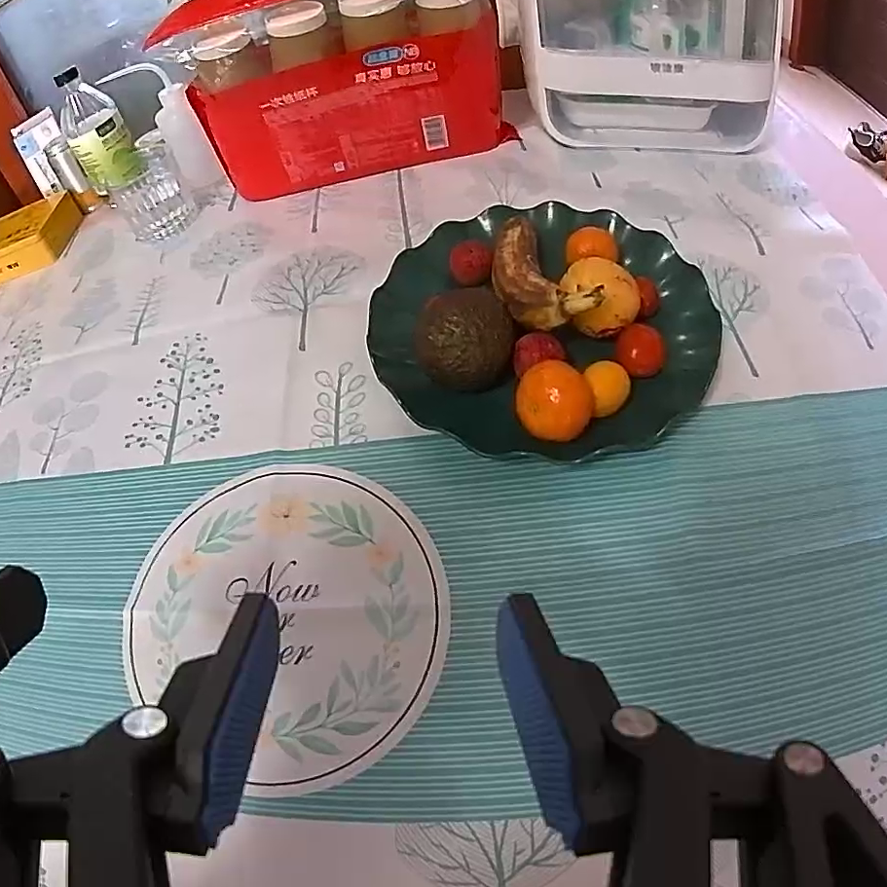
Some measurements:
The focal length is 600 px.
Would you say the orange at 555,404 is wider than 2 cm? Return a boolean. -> True
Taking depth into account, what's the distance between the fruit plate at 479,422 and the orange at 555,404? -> 5.1 cm.
